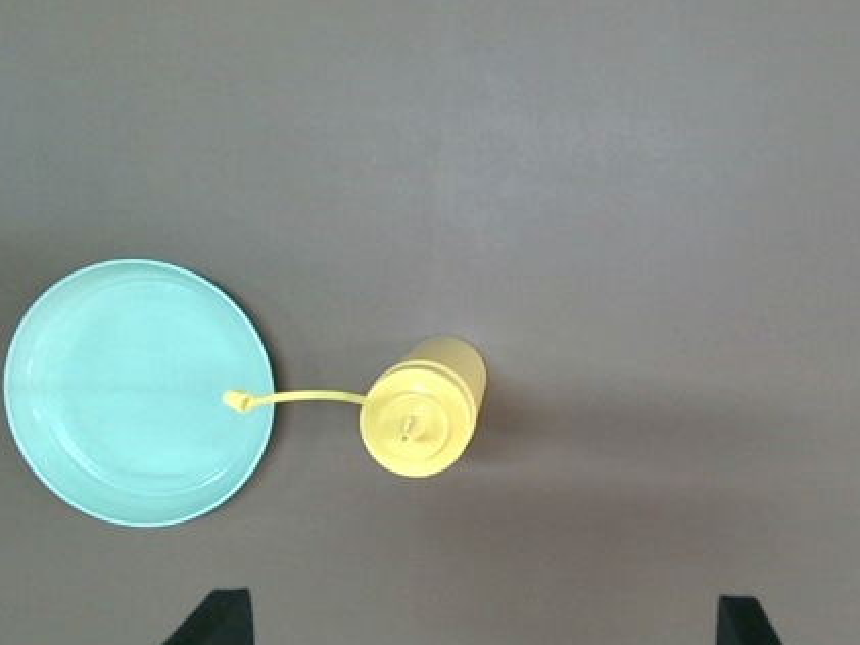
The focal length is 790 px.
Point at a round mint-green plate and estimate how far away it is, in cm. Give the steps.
Location: (127, 354)
Endpoints: (138, 260), (138, 525)
Apparent size = 525 - 260 = 265 px
True size ~ 19.8 cm
Depth = focal length * true size / apparent size = 790 * 19.8 / 265 = 59.0 cm
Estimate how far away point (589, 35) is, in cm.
57.5
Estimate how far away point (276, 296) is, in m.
0.593
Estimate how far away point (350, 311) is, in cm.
59.4
